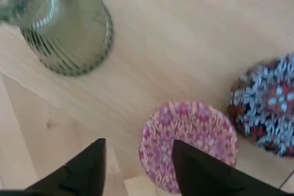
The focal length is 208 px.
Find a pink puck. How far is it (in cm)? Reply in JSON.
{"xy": [194, 127], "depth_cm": 13.1}
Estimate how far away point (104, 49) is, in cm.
16.4
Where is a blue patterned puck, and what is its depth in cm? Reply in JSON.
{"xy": [282, 101], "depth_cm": 11.9}
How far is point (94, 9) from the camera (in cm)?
15.8
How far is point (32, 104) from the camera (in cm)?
33.8
